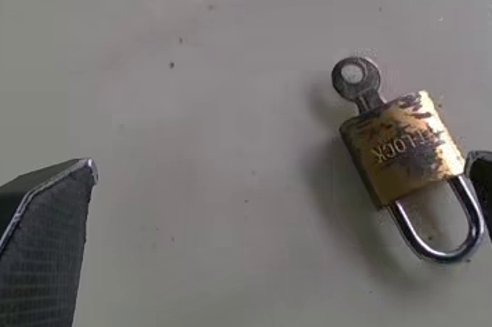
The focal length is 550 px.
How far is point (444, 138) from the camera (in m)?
0.131
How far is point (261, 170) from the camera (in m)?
0.134
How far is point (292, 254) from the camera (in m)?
0.128
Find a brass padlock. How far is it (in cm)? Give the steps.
Position in the image: (402, 149)
Edges: (356, 57), (457, 259)
Size in pixels = sqrt((457 - 356)**2 + (259 - 57)**2) = 226 px
Physical size ~ 5.5 cm
Distance from the camera = focal length * physical size / size in pixels = 550 * 5.5 / 226 = 13.4 cm
